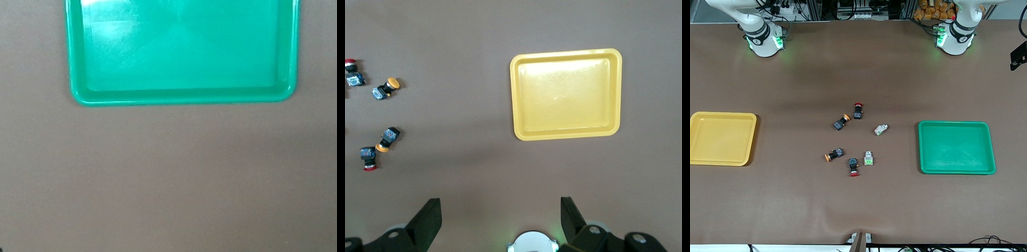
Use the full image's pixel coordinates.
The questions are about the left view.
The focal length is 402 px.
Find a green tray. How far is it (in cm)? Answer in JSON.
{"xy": [180, 13], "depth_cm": 59.6}
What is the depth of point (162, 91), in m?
0.622
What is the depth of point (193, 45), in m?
0.606
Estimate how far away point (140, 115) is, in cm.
63.7
